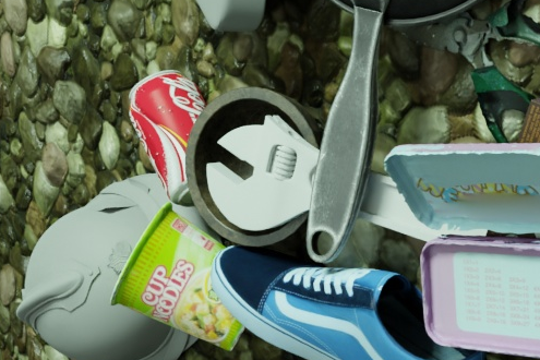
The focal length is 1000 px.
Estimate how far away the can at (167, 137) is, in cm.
85.1
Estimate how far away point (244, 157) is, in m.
0.760
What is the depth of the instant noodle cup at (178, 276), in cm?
83.4
